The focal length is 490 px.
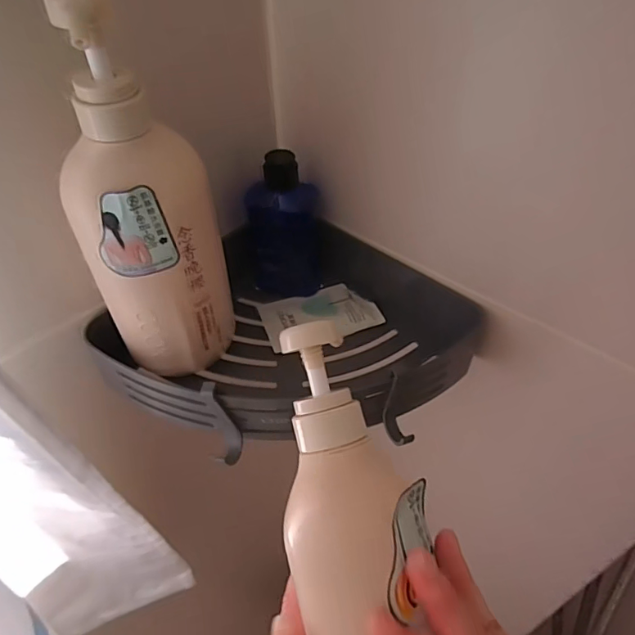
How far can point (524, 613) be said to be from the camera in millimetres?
628

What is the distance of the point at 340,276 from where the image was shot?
0.460 metres

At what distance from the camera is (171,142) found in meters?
0.269

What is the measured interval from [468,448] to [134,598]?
451 mm

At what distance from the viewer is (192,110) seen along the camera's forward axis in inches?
14.32

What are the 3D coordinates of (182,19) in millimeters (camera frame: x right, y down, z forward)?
(-93, -204, 333)

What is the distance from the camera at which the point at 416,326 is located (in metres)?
0.415

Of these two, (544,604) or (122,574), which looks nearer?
(122,574)

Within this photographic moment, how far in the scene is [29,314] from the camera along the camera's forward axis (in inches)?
13.29

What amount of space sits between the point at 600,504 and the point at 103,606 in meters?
0.581

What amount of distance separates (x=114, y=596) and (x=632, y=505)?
589 millimetres

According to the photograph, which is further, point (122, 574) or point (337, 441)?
point (122, 574)

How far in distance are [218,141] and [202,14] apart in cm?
8.5

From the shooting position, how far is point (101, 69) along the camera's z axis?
0.770 feet

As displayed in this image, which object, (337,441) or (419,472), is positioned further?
(419,472)

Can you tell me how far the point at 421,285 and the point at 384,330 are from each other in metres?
0.050

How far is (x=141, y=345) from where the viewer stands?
0.339 meters

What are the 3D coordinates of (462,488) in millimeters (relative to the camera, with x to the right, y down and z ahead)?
(200, 236, 670)

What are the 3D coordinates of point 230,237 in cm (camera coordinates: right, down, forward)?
(-7.7, -7.0, 43.0)

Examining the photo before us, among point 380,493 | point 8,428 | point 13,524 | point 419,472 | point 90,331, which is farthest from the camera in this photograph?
point 419,472

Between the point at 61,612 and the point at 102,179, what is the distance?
482 millimetres

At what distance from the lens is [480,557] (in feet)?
2.164

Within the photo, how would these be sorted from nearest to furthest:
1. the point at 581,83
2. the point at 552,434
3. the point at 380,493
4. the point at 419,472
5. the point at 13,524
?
the point at 380,493 → the point at 13,524 → the point at 581,83 → the point at 552,434 → the point at 419,472
